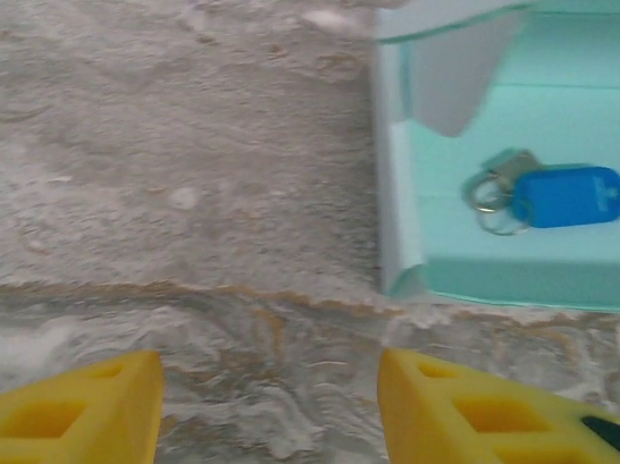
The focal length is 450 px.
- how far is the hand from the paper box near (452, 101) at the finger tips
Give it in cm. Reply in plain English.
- roughly 8.0 centimetres
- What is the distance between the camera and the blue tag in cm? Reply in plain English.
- Maybe 17.0 centimetres.
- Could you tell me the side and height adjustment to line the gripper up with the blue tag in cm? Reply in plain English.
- Go 11.0 centimetres to the right and 0.2 centimetres up.
